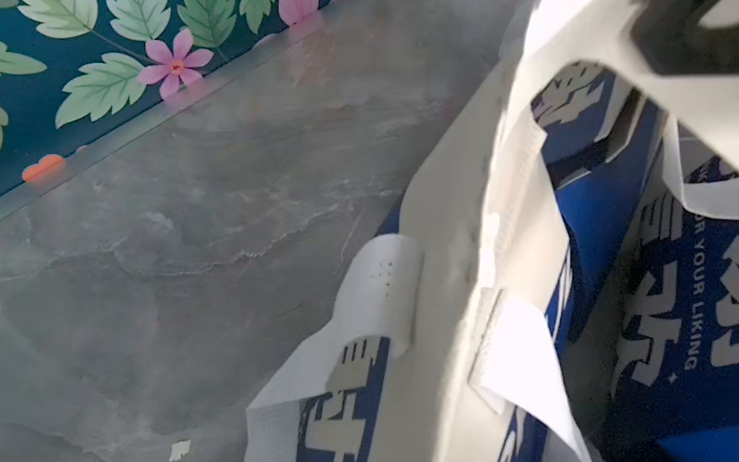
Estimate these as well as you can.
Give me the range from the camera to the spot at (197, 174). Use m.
The z-distance from the camera to the spot at (197, 174) is 0.445 m.
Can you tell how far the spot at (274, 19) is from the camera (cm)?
The estimated depth of the spot at (274, 19) from the camera is 51.7 cm.
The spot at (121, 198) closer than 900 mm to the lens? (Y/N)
Y.
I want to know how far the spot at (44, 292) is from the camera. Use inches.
The camera sees the spot at (44, 292) at a depth of 16.4 in.
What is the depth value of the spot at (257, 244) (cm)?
The range from the camera to the spot at (257, 244) is 41.0 cm.
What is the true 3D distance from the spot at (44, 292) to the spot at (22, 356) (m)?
Measured in 3D, the distance from the spot at (44, 292) to the spot at (22, 356) is 0.043 m.
